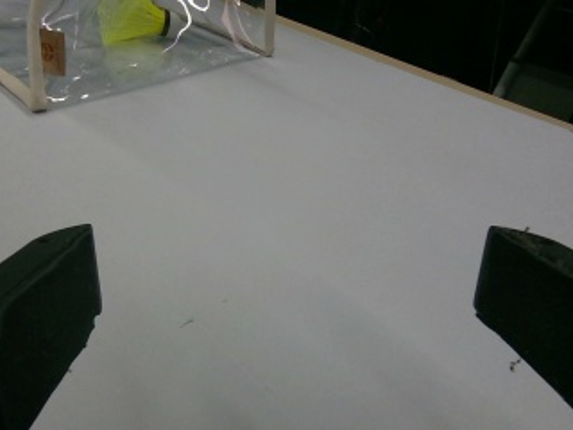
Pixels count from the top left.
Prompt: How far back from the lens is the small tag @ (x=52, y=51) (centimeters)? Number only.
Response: 26.9

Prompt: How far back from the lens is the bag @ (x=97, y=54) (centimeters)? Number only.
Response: 35.5

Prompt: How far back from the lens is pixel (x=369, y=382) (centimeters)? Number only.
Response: 15.7

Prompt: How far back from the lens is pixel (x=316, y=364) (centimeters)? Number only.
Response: 15.8

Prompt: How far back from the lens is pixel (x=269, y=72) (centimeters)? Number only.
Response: 38.3

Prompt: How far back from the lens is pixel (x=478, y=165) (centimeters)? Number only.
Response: 30.4

